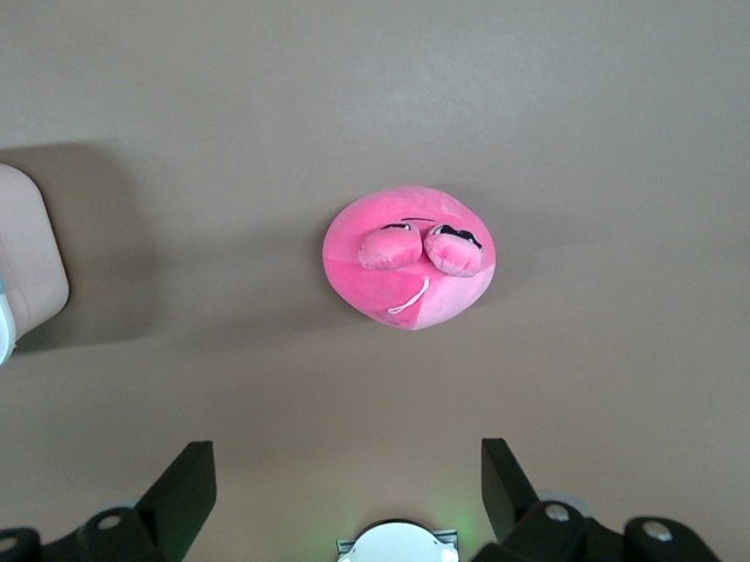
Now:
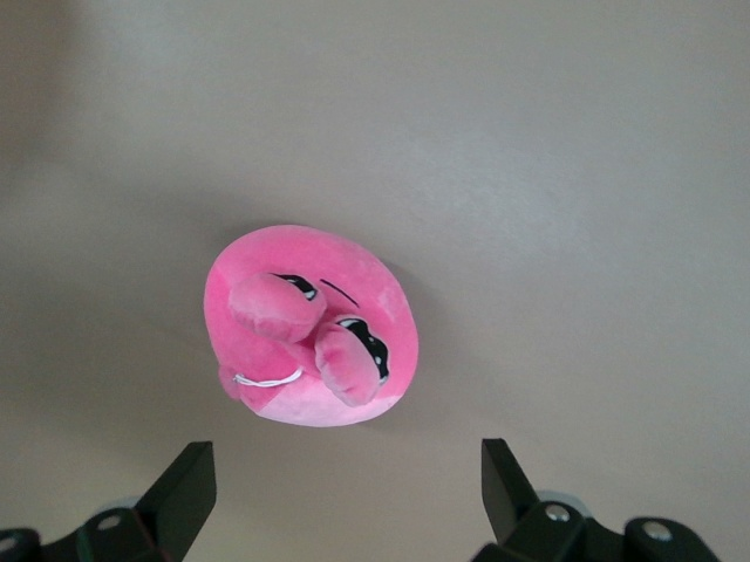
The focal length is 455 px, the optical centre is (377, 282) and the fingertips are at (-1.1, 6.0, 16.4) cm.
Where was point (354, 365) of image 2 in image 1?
[460, 249]
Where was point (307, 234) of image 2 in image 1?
[371, 198]
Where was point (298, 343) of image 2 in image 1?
[418, 261]
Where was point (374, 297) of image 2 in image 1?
[439, 210]
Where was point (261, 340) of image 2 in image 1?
[392, 276]
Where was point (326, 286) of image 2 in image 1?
[407, 221]
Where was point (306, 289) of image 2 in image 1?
[403, 226]
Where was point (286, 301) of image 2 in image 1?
[400, 237]
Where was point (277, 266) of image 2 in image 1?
[369, 229]
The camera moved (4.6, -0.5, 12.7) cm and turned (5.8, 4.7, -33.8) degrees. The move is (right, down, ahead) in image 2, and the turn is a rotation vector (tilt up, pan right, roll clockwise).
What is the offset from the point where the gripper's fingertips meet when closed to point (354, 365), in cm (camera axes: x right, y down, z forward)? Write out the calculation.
Match in image 1: (460, 249)
Lens distortion: small
Corrected for the turn = (460, 249) rotated by (-5.8, -4.7, 33.8) degrees = (415, 333)
Disparity in x = 415 − 354 = 61 px
Pixels from centre = 415 − 377 = 38 px
Depth = (focal length × move right − pixels from centre × move ahead) ÷ disparity = (455 × 4.6 − 38 × 12.7) ÷ 61 = (2093 − 482.6) ÷ 61 = 1610.4 ÷ 61 = 26.4 cm
Right of the camera = (x − centre x) × depth ÷ focal length = (354 − 377) × 26.4 ÷ 455 = -1.3 cm
Down from the camera = (y − centre y) × depth ÷ focal length = (365 − 282) × 26.4 ÷ 455 = 4.8 cm
Offset = (right, down, depth) − fingertips = (-1.3, 4.8, 26.4) − (-1.1, 6.0, 16.4) = (-0.2, -1.2, 10.0) cm
Would the fingertips close on that exact spot? no
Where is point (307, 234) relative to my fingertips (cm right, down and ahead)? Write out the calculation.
Match in image 1: (371, 198)
Lens distortion: small
Corrected for the turn = (371, 198) rotated by (-5.8, -4.7, 33.8) degrees = (370, 242)
Disparity in x = 370 − 307 = 63 px
Pixels from centre = 370 − 377 = -7 px
Depth = (focal length × move right − pixels from centre × move ahead) ÷ disparity = (455 × 4.6 − (-7) × 12.7) ÷ 63 = (2093 − (-88.9)) ÷ 63 = 2181.9 ÷ 63 = 34.6 cm
Right of the camera = (x − centre x) × depth ÷ focal length = (307 − 377) × 34.6 ÷ 455 = -5.3 cm
Down from the camera = (y − centre y) × depth ÷ focal length = (234 − 282) × 34.6 ÷ 455 = -3.7 cm
Offset = (right, down, depth) − fingertips = (-5.3, -3.7, 34.6) − (-1.1, 6.0, 16.4) = (-4.2, -9.7, 18.2) cm
Would the fingertips close on that exact spot? no
